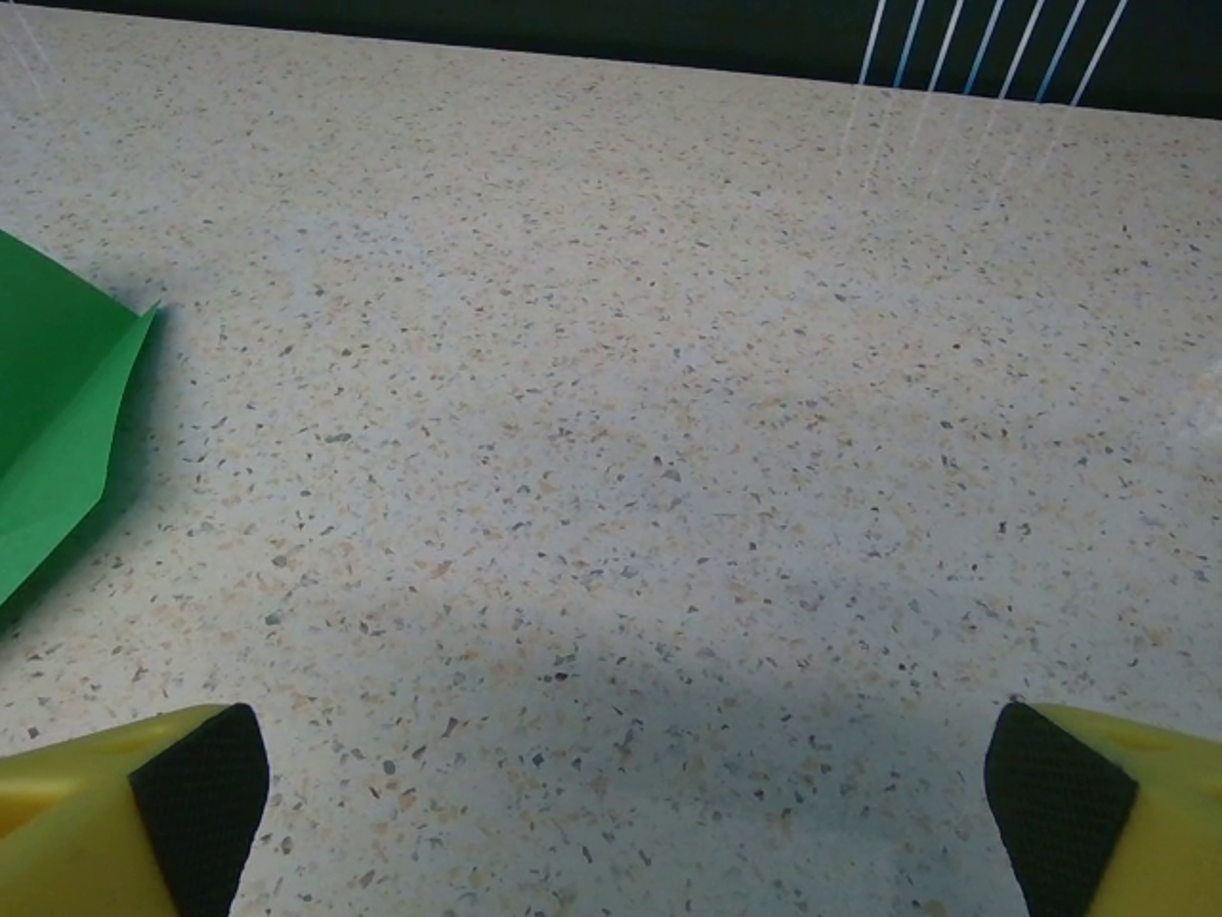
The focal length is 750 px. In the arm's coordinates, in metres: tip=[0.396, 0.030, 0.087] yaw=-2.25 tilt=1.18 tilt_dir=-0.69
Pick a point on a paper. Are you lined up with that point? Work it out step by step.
Paper: pixel (69, 342)
Where the gripper would land if it went straight down: (610, 887)
Error right in the image: about -0.171 m
Error up in the image: about 0.147 m
Image right, in the arm's axes = (cos(yaw), sin(yaw)) = (cos(-2.25), sin(-2.25)) = (-0.628, -0.778)
Image up, in the arm's axes = (-sin(yaw), cos(yaw)) = (0.778, -0.628)
Move = error right * image right + error up * image up = -0.171 * (-0.628, -0.778) + 0.147 * (0.778, -0.628) = (0.222, 0.041) m
New position = tip + move = (0.396, 0.030) + (0.222, 0.041) = (0.618, 0.071) m
Length of the move = sqrt(0.222^2 + 0.041^2) = 0.226 m
Lined up (within 0.02 m)? 0.226 >= 0.02, so no
